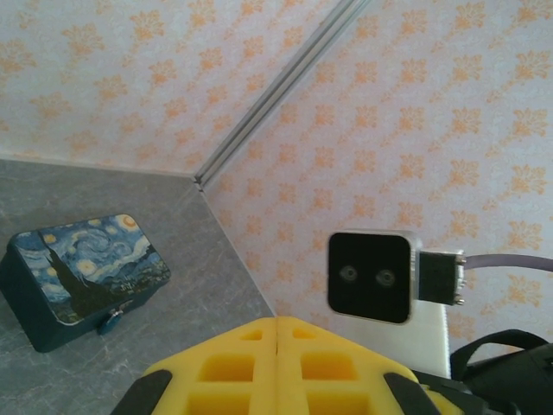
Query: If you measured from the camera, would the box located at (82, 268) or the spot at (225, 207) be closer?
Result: box located at (82, 268)
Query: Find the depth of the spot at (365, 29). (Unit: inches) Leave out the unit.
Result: 27.9
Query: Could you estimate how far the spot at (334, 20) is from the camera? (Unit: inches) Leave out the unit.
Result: 28.5
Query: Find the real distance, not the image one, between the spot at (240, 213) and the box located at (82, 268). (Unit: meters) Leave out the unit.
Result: 0.499
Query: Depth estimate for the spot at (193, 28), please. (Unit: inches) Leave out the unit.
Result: 22.6
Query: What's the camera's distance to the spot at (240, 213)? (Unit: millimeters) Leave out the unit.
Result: 890
